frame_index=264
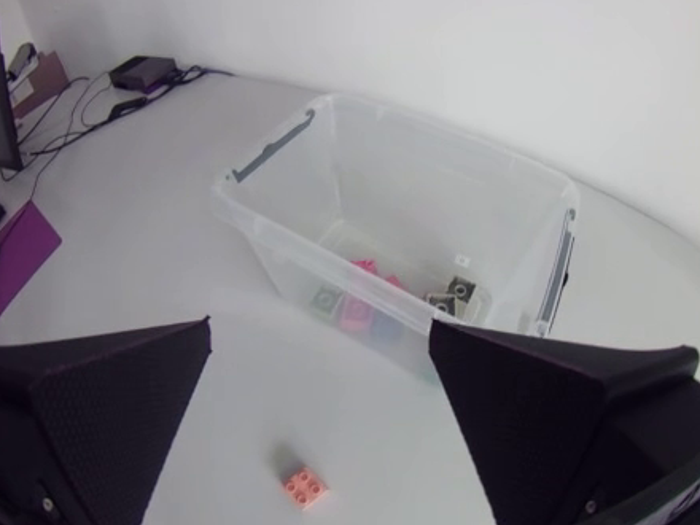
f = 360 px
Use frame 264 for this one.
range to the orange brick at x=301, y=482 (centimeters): 28.9
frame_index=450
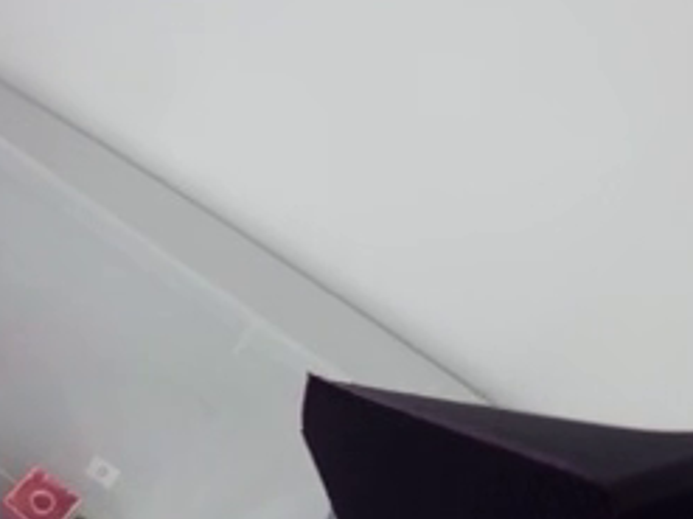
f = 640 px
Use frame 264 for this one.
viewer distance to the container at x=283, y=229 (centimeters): 25.1
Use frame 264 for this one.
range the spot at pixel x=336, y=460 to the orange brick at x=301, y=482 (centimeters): 4.2
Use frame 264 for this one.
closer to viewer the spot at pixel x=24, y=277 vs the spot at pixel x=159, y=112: spot at pixel x=24, y=277
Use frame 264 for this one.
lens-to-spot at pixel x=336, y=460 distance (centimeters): 31.6
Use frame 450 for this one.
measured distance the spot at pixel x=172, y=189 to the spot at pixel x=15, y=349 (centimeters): 30.0
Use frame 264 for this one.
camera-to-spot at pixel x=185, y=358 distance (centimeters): 8.4
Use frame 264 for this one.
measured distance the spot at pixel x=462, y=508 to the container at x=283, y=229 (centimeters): 30.6
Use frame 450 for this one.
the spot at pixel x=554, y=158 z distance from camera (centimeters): 47.0
